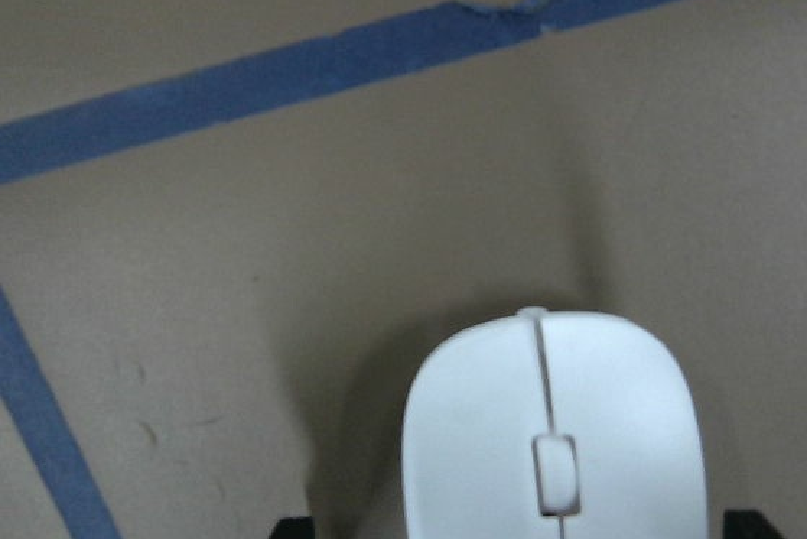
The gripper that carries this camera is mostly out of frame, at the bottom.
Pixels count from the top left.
The Euclidean distance from the gripper fingertips to the mouse is 42 mm.
